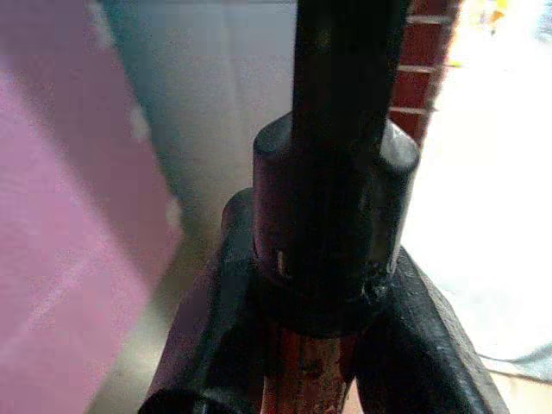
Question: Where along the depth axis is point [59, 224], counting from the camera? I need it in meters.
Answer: 0.279

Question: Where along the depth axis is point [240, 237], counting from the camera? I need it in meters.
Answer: 0.070

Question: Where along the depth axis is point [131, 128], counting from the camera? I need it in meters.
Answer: 0.354

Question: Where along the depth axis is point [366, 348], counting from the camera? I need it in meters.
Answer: 0.064

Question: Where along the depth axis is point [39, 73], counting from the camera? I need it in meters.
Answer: 0.250

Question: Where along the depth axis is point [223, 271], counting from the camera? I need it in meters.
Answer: 0.064

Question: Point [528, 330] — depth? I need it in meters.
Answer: 0.820

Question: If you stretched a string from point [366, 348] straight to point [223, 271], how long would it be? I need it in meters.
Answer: 0.030

